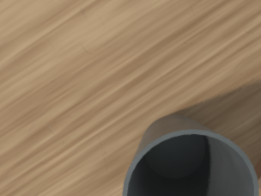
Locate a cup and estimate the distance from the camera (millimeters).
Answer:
[189, 190], 346 millimeters

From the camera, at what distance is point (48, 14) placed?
355 millimetres

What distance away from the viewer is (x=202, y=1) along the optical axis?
353 millimetres

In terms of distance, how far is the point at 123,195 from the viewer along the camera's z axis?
0.856 feet

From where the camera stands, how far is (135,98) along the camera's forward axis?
0.365 m

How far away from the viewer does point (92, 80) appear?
1.192 feet

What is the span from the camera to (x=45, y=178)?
0.377 m

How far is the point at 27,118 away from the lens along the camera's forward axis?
0.369 metres
